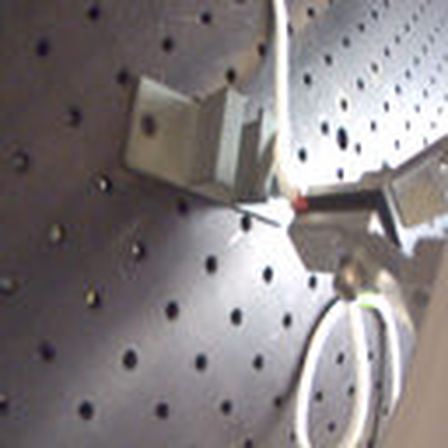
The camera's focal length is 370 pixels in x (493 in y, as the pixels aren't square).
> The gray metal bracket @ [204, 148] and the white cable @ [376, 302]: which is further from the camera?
white cable
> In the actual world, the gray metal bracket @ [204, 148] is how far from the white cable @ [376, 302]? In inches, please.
6.3
